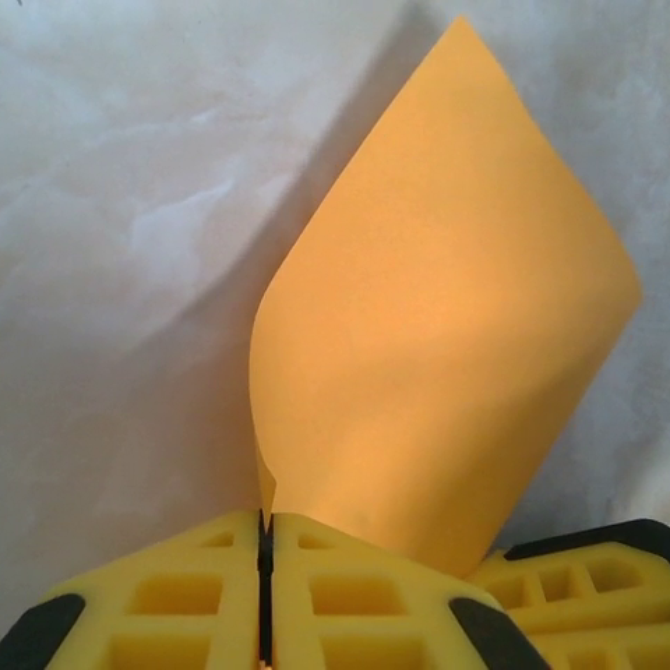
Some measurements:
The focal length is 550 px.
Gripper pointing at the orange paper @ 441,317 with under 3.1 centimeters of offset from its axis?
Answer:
No.
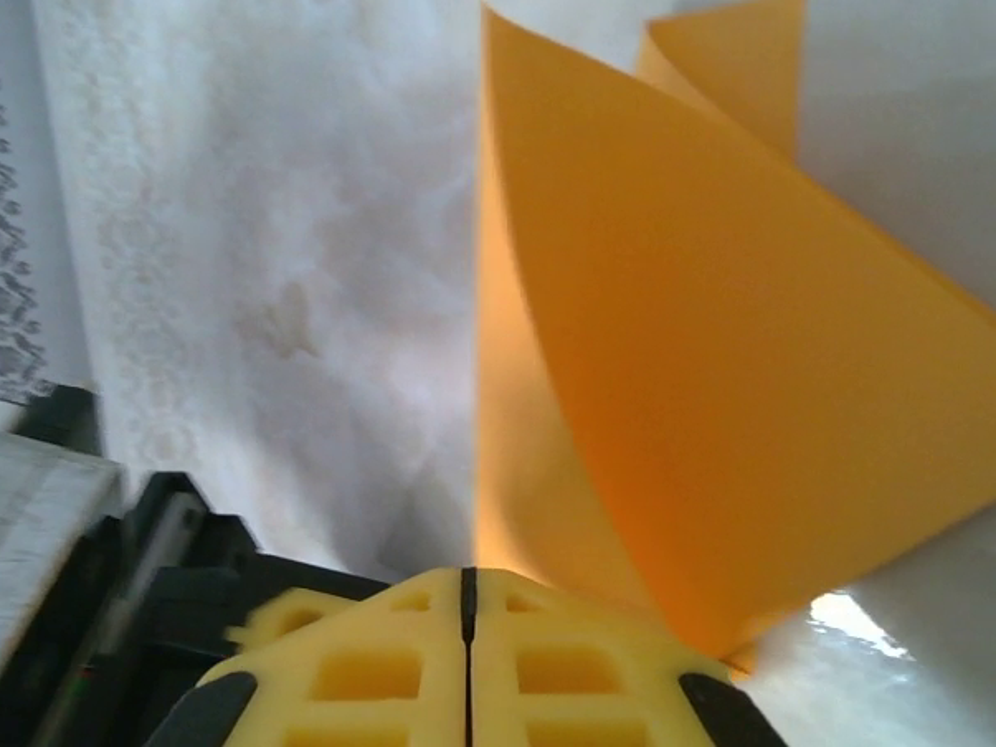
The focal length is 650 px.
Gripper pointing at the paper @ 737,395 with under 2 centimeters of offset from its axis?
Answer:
No.
